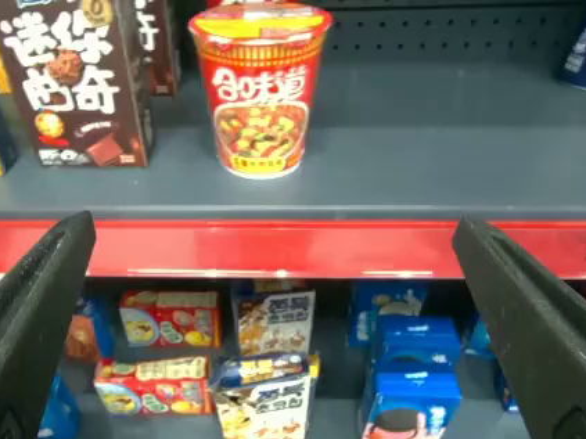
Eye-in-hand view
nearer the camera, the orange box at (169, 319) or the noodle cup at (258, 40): the noodle cup
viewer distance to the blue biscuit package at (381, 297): 0.622m
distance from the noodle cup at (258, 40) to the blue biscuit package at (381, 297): 0.439m
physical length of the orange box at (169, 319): 0.142m
